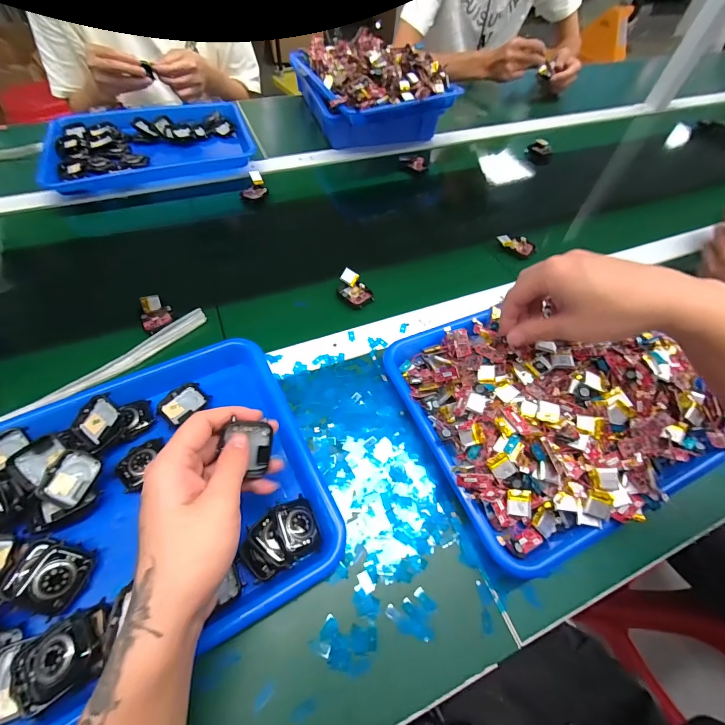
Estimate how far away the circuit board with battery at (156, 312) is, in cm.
41.8
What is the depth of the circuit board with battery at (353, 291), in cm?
46.3
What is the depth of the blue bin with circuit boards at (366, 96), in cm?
68.3
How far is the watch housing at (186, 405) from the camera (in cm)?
35.9
